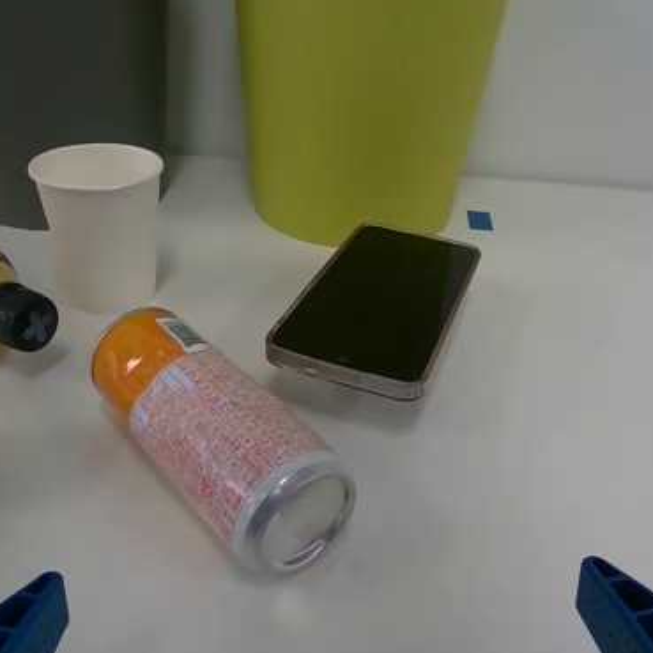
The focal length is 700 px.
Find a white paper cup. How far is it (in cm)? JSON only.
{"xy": [103, 215], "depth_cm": 36.8}
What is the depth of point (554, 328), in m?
0.432
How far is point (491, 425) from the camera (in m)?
0.350
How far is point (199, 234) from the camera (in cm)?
50.9
